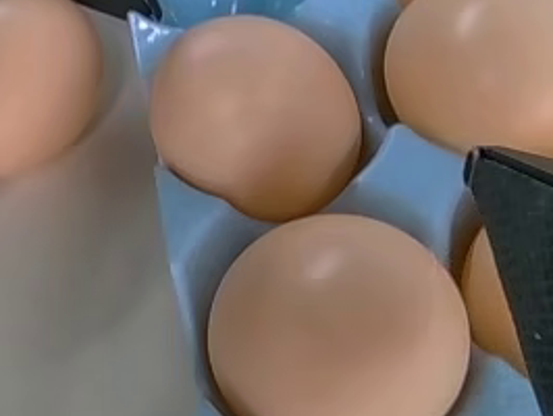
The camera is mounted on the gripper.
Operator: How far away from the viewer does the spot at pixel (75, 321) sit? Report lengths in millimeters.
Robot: around 167 mm
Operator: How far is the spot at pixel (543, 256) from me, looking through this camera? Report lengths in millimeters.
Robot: around 94 mm
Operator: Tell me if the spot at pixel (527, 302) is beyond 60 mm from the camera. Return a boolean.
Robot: true
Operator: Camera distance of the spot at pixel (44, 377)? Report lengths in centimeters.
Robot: around 15.9 cm
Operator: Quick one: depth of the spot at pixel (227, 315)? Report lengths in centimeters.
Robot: around 11.5 cm
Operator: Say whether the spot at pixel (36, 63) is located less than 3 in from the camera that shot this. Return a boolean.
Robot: false
